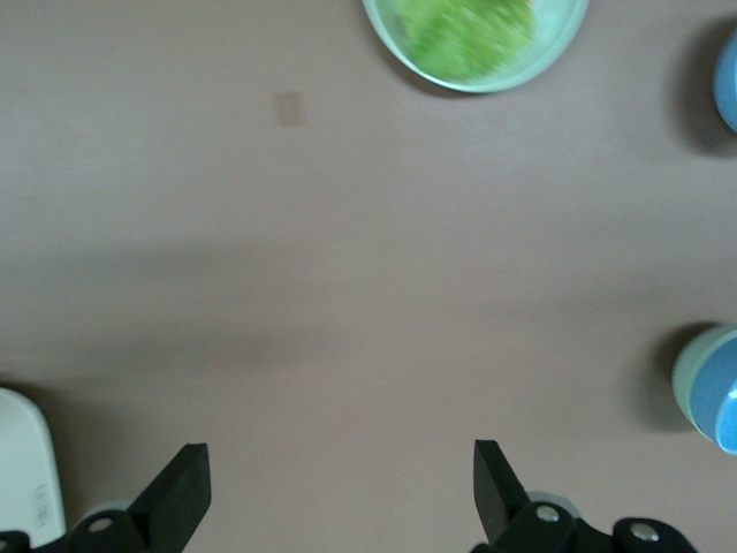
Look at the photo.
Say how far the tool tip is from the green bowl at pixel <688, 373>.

Approximately 17.5 inches.

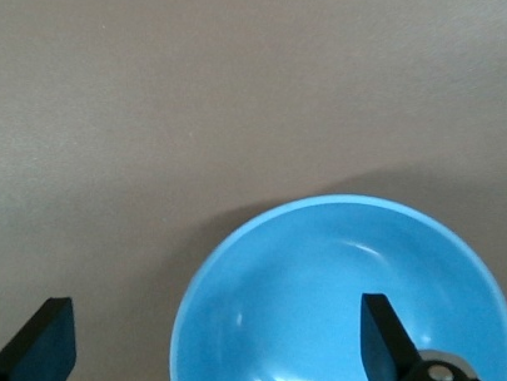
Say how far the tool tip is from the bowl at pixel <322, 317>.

Approximately 3.3 inches.

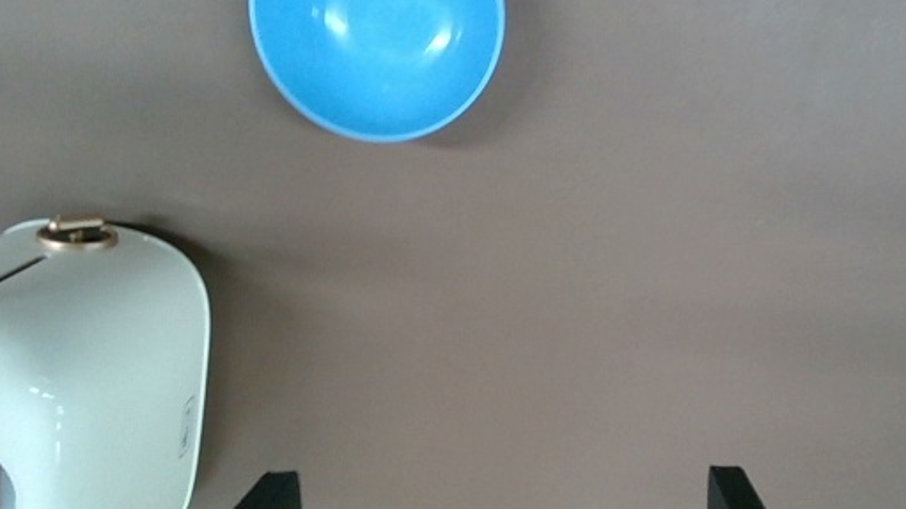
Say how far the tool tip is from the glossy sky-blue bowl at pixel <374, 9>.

Approximately 12.7 inches.

